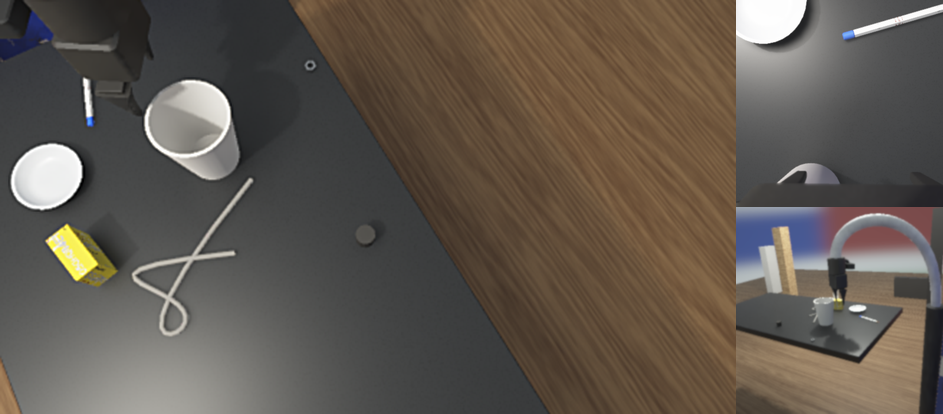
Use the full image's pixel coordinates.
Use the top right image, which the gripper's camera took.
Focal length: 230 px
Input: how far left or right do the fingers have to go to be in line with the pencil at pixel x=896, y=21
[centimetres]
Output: 4.3 centimetres to the right
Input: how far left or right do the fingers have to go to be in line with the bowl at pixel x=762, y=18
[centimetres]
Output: 9.0 centimetres to the left
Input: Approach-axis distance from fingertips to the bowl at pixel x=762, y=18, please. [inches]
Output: 3.7 inches
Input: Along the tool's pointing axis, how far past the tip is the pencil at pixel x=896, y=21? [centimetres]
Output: 9.1 centimetres
